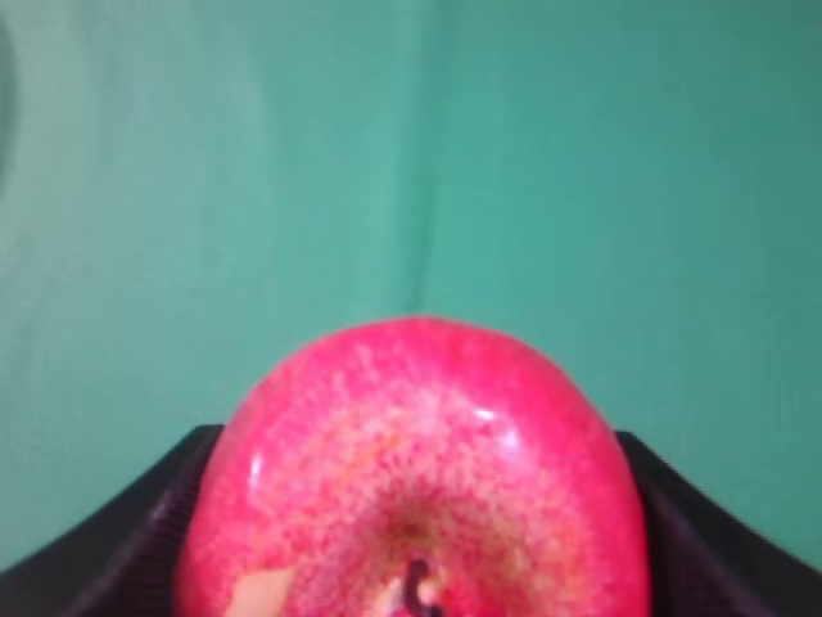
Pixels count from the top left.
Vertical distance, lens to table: 18 centimetres
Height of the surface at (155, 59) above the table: 0 centimetres
